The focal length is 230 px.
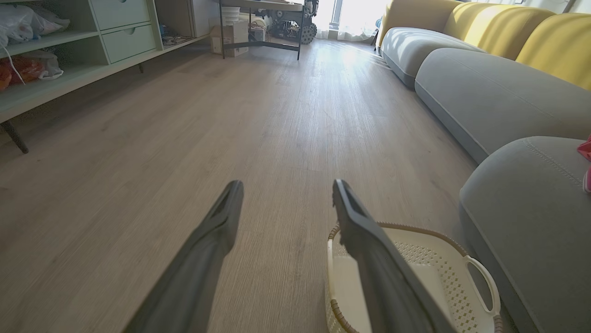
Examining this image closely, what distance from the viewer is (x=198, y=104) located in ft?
4.179

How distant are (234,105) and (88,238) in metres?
0.915

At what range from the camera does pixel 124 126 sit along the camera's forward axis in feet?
3.410

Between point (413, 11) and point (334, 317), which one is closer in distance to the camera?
point (334, 317)

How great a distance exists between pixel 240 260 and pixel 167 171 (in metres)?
0.455

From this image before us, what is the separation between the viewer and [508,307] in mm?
456

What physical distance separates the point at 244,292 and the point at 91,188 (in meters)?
0.634

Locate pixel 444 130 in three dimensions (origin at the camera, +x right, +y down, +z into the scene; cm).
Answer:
(85.5, -16.2, 125.4)

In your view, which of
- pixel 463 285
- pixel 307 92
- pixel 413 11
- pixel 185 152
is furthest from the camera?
pixel 413 11

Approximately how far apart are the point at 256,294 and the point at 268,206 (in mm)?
267

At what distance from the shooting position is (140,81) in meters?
1.487

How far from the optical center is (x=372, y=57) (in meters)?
2.670

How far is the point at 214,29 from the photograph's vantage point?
2.032 metres

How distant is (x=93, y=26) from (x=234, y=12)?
1352mm

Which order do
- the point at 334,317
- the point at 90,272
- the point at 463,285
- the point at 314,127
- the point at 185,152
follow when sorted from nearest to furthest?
the point at 334,317
the point at 463,285
the point at 90,272
the point at 185,152
the point at 314,127

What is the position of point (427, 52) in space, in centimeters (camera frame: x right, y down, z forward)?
(97.0, -77.7, 159.8)

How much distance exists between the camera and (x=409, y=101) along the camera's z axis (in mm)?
1589

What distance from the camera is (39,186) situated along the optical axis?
0.711 metres

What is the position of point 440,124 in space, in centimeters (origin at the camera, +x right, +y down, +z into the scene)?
(87.1, -20.5, 131.0)

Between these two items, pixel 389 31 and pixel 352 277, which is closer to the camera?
pixel 352 277

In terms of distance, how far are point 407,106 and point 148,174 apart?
1.521 meters

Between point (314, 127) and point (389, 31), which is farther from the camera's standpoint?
point (389, 31)

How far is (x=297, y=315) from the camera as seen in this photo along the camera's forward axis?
1.569 ft
